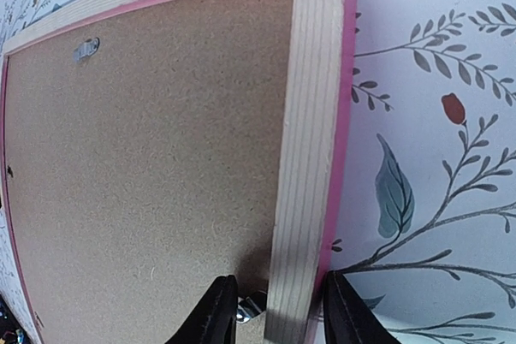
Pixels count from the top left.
Going 200 mm along the direction the fingers point: short of the small metal clip @ x=88, y=48 still? Answer yes or no.
no

What is the lateral distance, with direction, from the gripper tips to the small metal clip @ x=88, y=48? A rough figure will do.
105 mm left

Q: Based on the wrist camera image, which vertical direction must the end effector shift to point directly at the small metal clip @ x=88, y=48?
up

